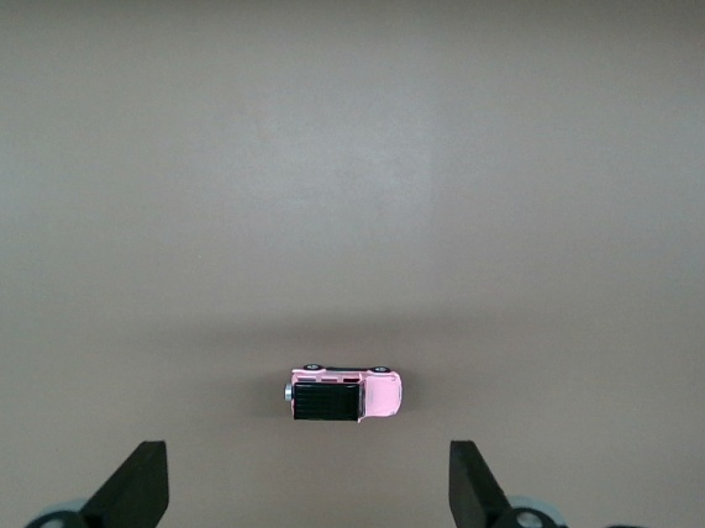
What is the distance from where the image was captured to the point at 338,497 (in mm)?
571

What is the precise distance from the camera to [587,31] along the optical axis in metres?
0.53

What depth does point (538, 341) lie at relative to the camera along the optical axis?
0.56m

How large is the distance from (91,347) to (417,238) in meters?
0.40

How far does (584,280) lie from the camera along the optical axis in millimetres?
555

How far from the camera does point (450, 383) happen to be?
56.2 centimetres

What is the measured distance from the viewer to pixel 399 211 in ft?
1.78

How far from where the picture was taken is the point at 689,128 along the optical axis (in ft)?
1.78

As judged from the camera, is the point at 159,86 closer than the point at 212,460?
Yes

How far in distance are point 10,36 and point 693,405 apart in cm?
88.8

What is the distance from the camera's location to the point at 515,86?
53.5 cm

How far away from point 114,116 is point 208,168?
0.12m

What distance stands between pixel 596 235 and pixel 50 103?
636 millimetres

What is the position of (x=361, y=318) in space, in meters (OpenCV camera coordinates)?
(0.010, 0.063, 0.554)

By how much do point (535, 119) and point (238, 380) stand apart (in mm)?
451

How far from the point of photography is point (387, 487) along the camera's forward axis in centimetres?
57.0

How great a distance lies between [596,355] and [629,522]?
0.690ft

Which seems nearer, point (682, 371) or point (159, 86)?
point (159, 86)

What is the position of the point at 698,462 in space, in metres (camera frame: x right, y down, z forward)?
(0.411, 0.236, 0.574)

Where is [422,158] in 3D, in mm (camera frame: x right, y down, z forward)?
(79, -118, 539)
